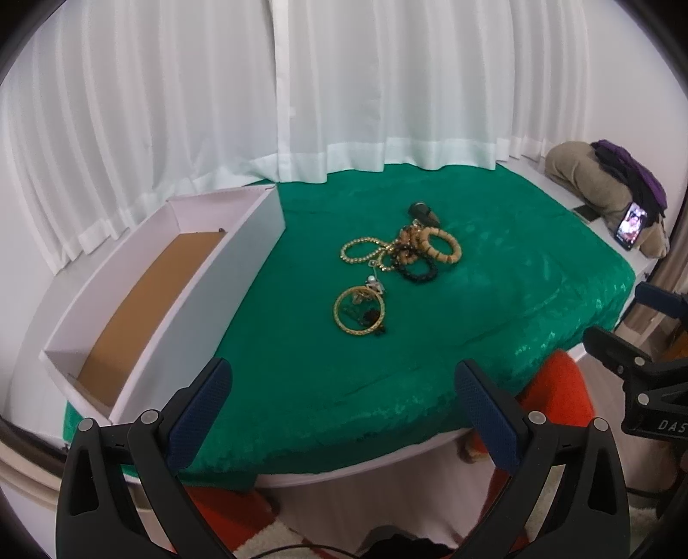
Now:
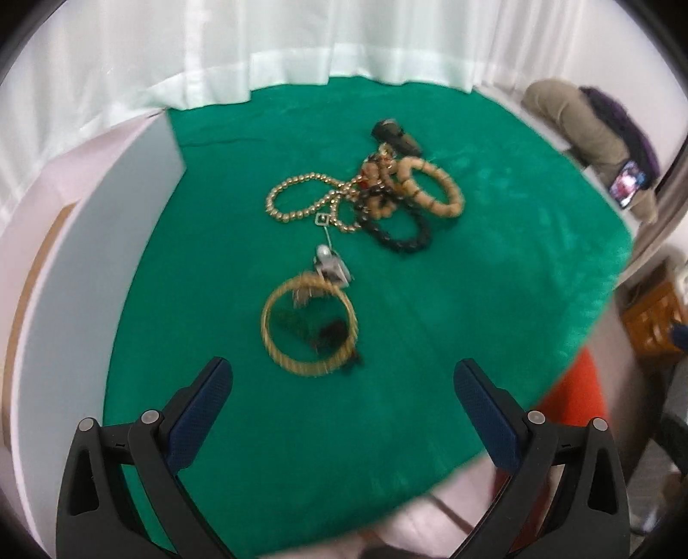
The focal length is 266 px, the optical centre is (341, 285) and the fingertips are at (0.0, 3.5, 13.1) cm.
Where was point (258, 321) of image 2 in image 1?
[332, 308]
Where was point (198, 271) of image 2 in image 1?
[297, 283]
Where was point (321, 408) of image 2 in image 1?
[360, 351]
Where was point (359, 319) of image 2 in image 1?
[386, 310]
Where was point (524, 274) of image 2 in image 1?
[499, 296]
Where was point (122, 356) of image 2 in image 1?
[240, 320]
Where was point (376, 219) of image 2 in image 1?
[403, 264]
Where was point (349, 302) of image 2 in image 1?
[382, 301]
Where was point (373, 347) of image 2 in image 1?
[393, 325]
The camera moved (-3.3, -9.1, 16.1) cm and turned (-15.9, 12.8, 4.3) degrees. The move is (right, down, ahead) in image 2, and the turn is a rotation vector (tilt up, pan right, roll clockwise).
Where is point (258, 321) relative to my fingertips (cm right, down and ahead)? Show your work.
Match in image 1: (332, 308)
Lens distortion: small
Corrected for the turn = (332, 308) rotated by (15.9, -12.8, -4.3) degrees = (269, 236)
Disparity in y = 236 - 321 = -85 px
Pixels from centre = 236 - 285 = -49 px
Depth = (focal length * move down - pixels from centre * move ahead) / disparity = (266 * (-9.1) - (-49) * 16.1) / (-85) = (-2420.6 - (-788.9)) / (-85) = -1631.7 / (-85) = 19.2 cm
Right of the camera ≈ -6.2 cm
Down from the camera ≈ 2.7 cm
From the fingertips = (right, down, depth) - fingertips = (-6.2, 2.7, 19.2) - (0.0, 3.5, 13.1) = (-6.2, -0.8, 6.1) cm
Between the fingers? no
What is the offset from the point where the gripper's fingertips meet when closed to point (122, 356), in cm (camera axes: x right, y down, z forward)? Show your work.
Match in image 1: (240, 320)
Lens distortion: too large to triangulate
Depth by eye ≈ 16.9 cm
Right of the camera ≈ -19.3 cm
Down from the camera ≈ 6.3 cm
From the fingertips = (right, down, depth) - fingertips = (-19.3, 6.3, 16.9) - (0.0, 3.5, 13.1) = (-19.3, 2.8, 3.8) cm
Between the fingers? no
